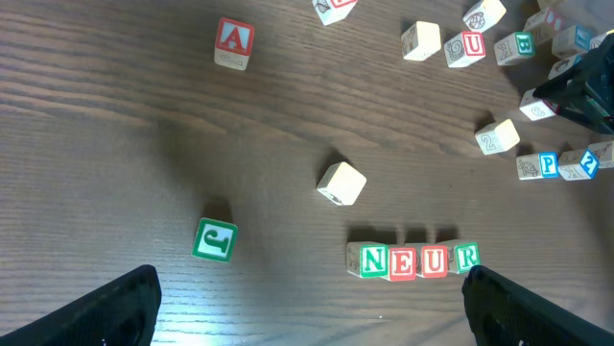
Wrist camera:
If the pale-sided cube near (420,38) were turned to face the green cube near (216,234), would it be facing to the left or right in the photo?
Answer: left
Sweeping your gaze from the left side of the picture, which of the pale-sided cube near (420,38) or the green cube near (216,234) would you notice later?
Answer: the pale-sided cube
